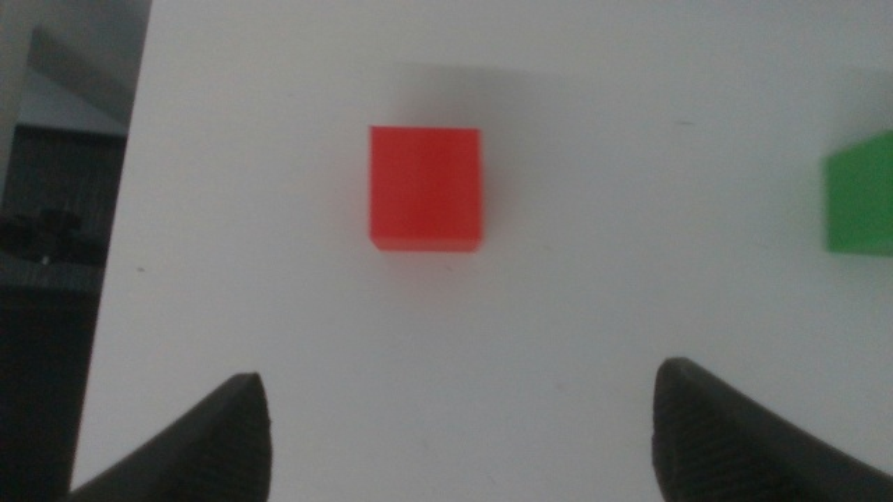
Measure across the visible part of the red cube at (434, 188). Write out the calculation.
Physical span ≈ 5.0 cm
Endpoints: (369, 188), (482, 188)
Span in the image = 482 - 369 = 113 px
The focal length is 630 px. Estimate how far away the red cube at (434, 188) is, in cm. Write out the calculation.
Distance = focal length * physical span / span in the image = 630 * 5.0 / 113 = 27.9 cm
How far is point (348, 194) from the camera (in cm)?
33.2
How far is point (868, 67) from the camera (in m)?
0.356
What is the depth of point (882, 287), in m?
0.336
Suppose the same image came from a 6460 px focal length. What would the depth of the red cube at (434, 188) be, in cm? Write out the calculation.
Distance = focal length * physical span / span in the image = 6460 * 5.0 / 113 = 285.8 cm
